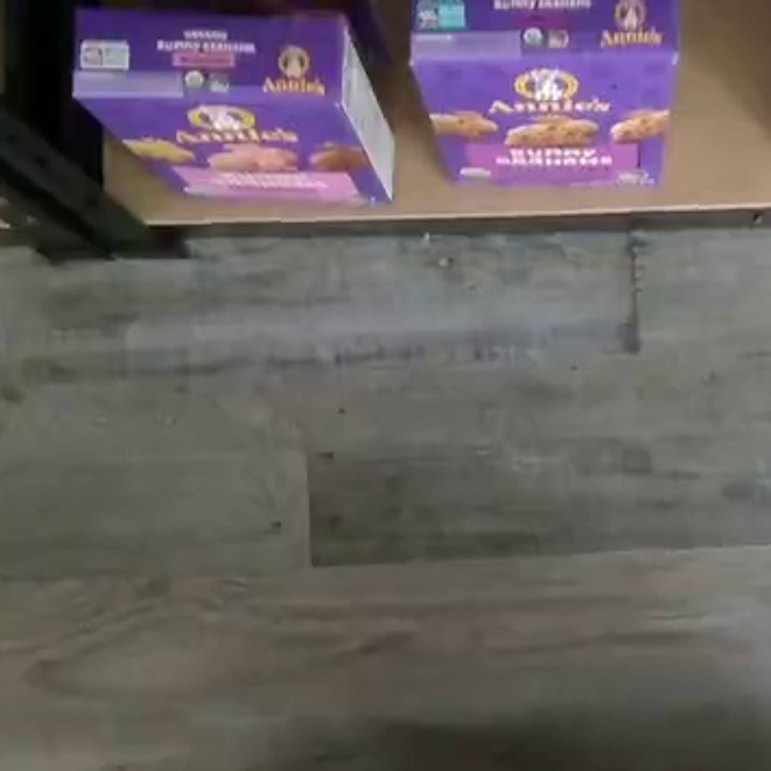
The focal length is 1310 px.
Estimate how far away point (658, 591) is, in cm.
92.7
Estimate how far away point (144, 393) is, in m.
0.943
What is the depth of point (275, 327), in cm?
94.4
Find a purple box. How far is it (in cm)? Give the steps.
Position in the image: (547, 92)
Edge pixels: (421, 92), (674, 92)
Size in the image = 674 - 421 = 253 px
Actual size ≈ 13.7 cm
Depth = focal length * actual size / size in the image = 1310 * 13.7 / 253 = 70.9 cm
